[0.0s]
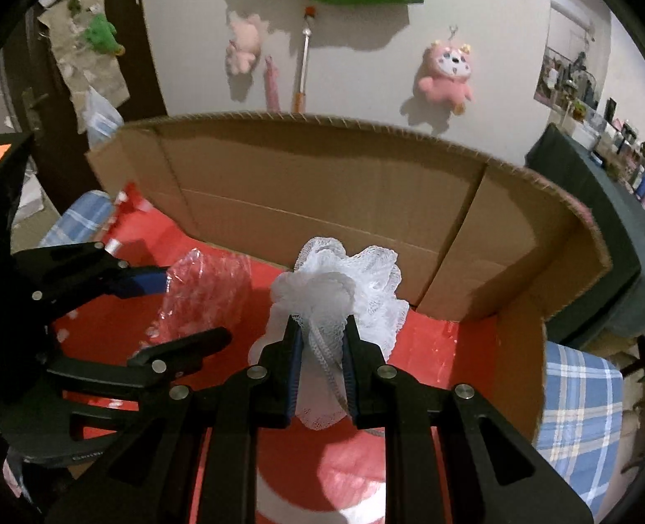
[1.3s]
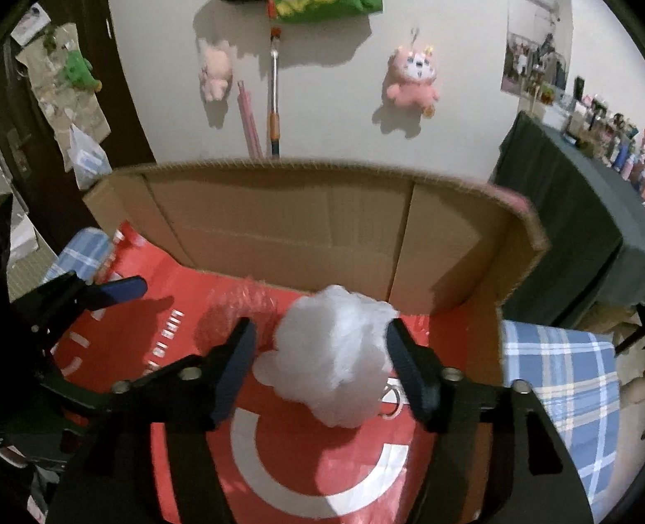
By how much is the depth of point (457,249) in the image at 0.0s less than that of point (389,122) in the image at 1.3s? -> 0.715 m
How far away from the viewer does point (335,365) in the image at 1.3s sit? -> 0.141 m
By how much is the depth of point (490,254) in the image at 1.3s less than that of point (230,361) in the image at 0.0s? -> 0.031 m
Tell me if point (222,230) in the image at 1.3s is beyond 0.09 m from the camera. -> Yes
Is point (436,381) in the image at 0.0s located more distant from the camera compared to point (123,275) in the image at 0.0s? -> Yes
